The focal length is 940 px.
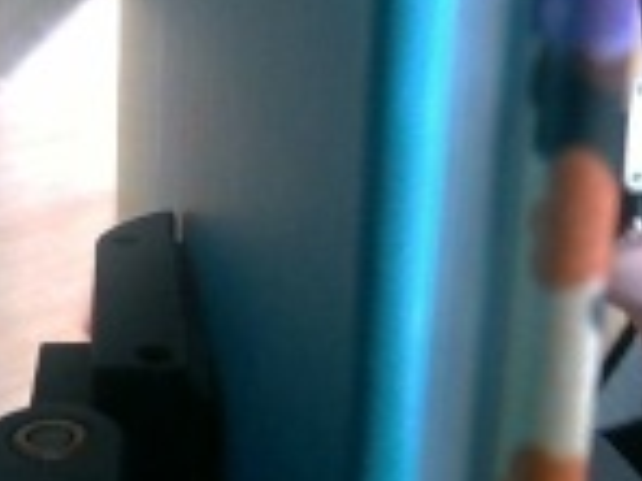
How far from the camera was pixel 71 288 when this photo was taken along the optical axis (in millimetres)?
404

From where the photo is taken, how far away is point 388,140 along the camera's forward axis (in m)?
0.048

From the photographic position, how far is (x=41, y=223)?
1.296 feet

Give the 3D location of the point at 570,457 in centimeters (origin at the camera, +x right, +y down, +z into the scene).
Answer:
(1.2, 1.1, 5.0)

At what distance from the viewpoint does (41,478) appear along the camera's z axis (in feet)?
0.227

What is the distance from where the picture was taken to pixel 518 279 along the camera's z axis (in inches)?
1.91

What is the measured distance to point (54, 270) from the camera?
39.8cm

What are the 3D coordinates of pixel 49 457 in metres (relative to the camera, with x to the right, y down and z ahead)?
(-0.022, 0.017, 0.072)

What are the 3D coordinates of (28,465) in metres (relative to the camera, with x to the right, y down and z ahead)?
(-0.023, 0.018, 0.071)

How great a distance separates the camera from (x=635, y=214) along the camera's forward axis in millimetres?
528

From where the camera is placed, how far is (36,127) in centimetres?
39.6

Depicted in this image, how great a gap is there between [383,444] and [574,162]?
0.017 m

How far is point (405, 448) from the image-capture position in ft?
0.164
